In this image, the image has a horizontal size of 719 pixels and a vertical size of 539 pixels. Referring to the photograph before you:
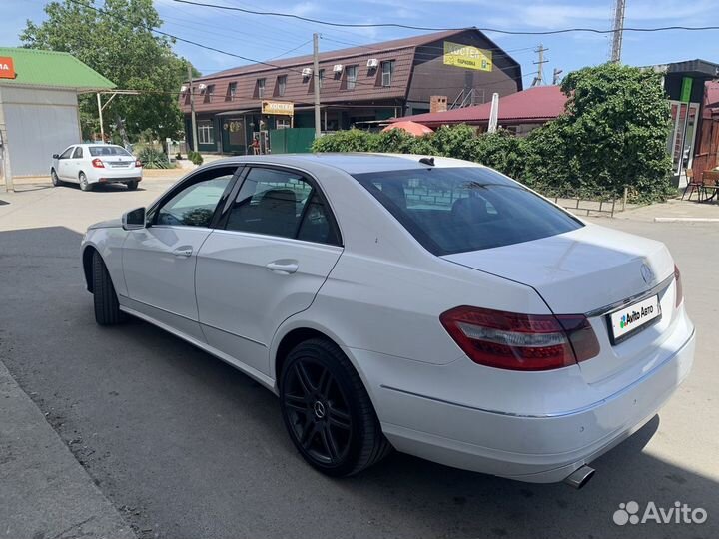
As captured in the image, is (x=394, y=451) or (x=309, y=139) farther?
(x=309, y=139)

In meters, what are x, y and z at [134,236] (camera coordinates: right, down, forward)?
(-1.77, -0.26, 4.57)

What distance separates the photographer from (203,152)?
52.0 meters

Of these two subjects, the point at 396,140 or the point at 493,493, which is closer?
the point at 493,493

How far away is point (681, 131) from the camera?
19.4 metres

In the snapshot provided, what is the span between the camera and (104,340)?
5020 millimetres

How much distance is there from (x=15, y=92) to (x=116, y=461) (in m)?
25.4

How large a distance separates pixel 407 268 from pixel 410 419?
66 centimetres

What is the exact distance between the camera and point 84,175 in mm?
19109

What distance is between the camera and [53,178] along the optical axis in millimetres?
21312

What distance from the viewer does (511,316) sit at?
225cm

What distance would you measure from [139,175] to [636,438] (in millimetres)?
18852

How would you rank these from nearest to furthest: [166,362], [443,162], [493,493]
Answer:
[493,493] → [443,162] → [166,362]

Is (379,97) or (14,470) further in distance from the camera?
(379,97)

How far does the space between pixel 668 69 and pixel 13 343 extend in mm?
18253

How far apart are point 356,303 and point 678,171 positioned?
2034 centimetres

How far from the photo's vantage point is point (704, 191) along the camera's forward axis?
15672 millimetres

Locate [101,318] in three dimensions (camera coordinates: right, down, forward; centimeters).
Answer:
(-234, 45, 526)

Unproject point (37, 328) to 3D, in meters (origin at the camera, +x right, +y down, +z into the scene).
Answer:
(-2.94, 0.54, 5.30)

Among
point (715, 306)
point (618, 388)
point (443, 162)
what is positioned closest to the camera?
point (618, 388)

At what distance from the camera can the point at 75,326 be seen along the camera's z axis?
5.38 meters

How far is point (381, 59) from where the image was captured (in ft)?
117

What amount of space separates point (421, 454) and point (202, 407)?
181 centimetres
